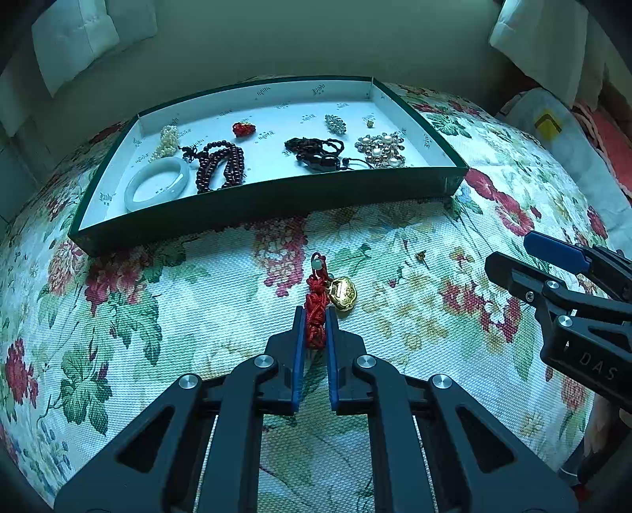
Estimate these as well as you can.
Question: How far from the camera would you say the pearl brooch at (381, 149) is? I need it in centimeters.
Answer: Roughly 20.3 centimeters from the viewpoint.

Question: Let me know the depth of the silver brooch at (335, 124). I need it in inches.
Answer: Maybe 8.9 inches.

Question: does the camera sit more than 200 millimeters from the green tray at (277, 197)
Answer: no

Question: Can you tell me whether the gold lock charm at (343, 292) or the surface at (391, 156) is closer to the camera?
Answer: The gold lock charm at (343, 292) is closest.

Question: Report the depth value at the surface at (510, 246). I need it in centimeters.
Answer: Its depth is about 16.6 centimeters.

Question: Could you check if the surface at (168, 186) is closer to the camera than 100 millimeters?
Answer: no

